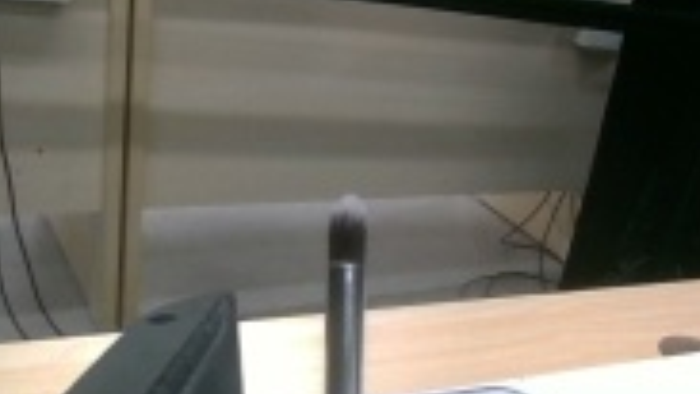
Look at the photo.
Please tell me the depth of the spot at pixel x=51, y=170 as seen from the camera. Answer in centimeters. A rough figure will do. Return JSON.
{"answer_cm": 141}

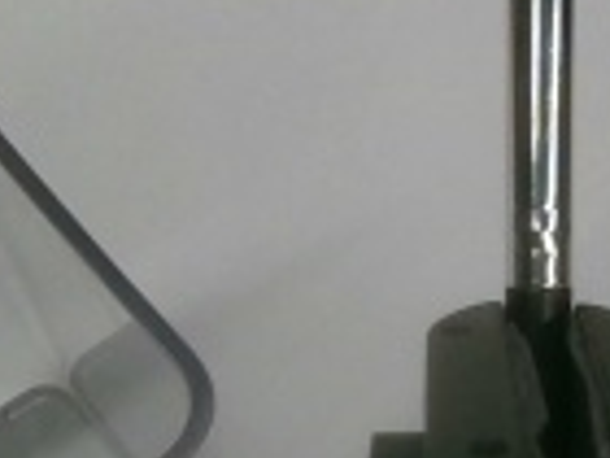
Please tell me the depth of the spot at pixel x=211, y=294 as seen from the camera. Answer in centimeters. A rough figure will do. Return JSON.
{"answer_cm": 19}

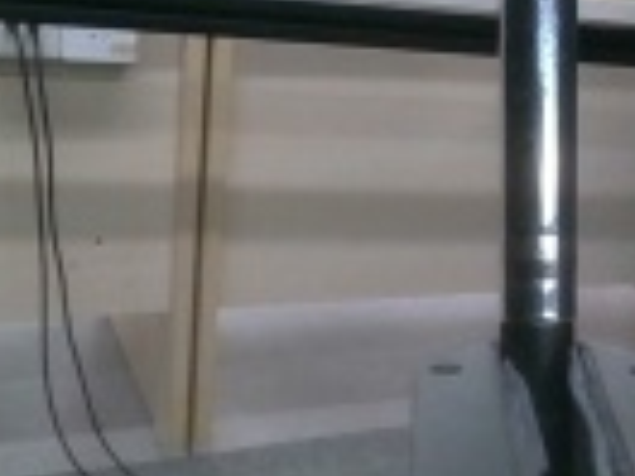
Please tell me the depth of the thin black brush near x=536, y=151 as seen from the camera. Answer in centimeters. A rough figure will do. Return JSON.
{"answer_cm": 11}

